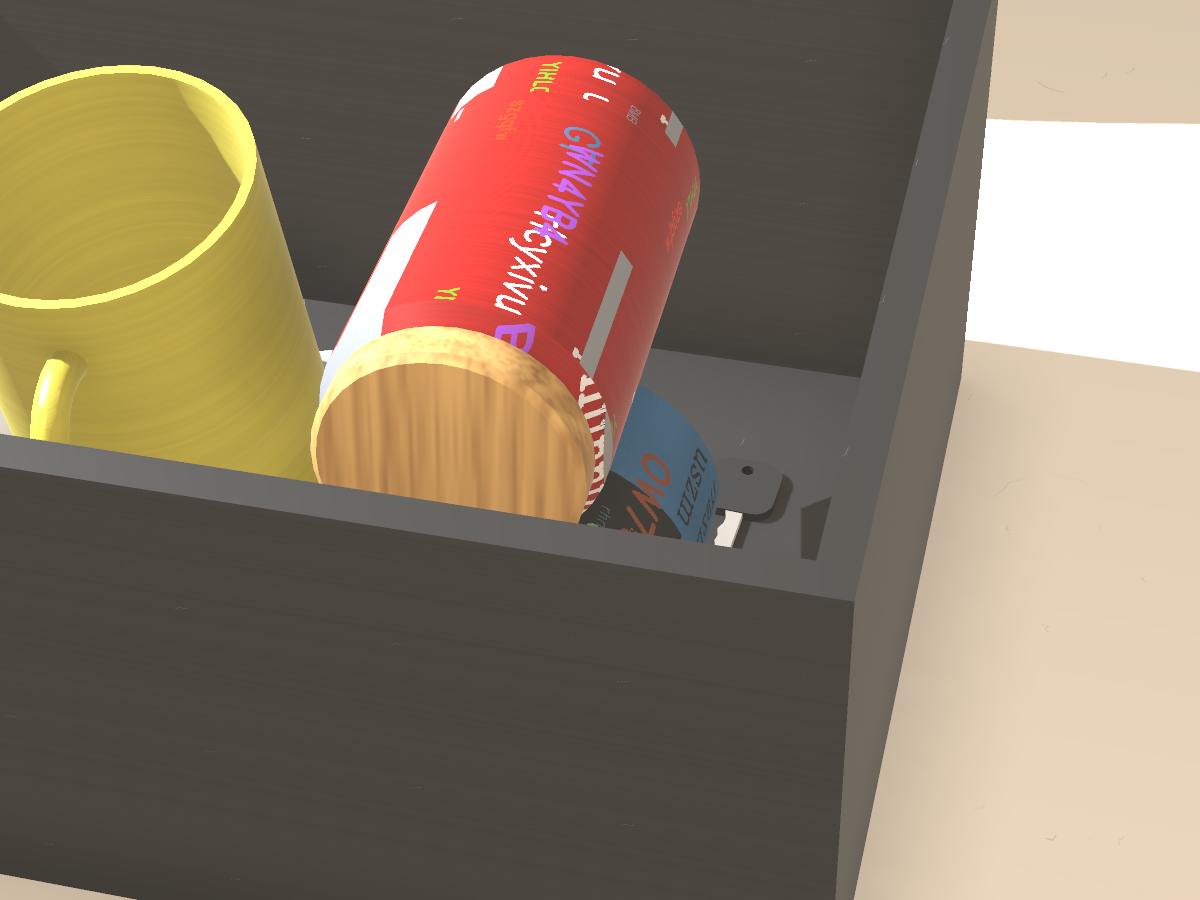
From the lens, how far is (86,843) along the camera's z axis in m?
0.72

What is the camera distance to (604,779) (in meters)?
0.65

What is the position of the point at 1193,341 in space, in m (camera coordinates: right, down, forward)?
(0.201, -0.037, 0.890)

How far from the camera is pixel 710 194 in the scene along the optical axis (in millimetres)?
838

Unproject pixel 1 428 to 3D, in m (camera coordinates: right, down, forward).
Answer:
(-0.186, -0.007, 0.820)

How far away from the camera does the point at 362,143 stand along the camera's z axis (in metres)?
0.86

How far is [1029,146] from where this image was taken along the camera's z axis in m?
0.97

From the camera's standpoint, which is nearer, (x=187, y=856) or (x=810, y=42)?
(x=187, y=856)

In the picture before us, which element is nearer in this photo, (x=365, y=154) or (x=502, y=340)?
(x=502, y=340)

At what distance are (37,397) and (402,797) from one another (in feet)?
0.45

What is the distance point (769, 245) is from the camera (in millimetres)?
847

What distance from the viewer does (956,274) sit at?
2.531 ft

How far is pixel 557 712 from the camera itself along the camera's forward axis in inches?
24.98

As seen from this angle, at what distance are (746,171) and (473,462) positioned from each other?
0.703 feet

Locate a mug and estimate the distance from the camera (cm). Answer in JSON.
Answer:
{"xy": [170, 335], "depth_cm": 68.7}

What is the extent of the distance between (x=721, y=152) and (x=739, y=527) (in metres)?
0.12

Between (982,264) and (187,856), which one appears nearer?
(187,856)

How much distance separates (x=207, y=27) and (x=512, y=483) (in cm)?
25.7
